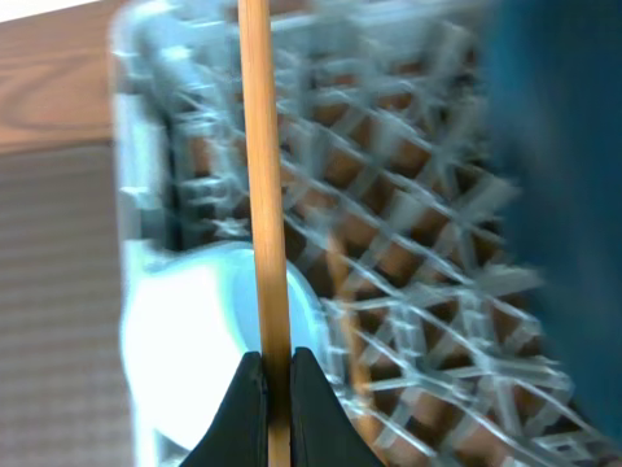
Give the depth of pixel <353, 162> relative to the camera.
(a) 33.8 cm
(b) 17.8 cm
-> a
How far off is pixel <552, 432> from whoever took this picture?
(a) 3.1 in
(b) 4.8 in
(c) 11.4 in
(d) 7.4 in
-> c
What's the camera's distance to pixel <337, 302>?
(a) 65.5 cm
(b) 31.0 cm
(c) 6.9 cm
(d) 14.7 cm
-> b
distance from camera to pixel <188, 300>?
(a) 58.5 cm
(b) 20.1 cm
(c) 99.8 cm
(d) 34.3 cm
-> b
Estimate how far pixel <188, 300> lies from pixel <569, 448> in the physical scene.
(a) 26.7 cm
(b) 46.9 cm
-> a
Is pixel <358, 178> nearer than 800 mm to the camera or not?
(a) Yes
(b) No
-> a
